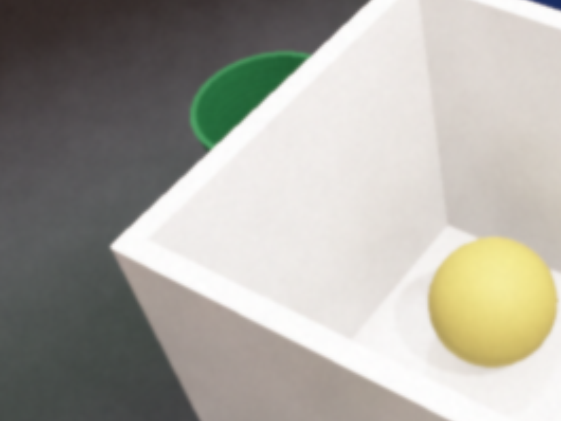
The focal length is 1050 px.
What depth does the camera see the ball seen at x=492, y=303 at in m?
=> 0.491
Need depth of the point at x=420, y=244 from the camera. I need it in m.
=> 0.591
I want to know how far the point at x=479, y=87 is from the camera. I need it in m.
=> 0.512
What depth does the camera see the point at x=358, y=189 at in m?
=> 0.518
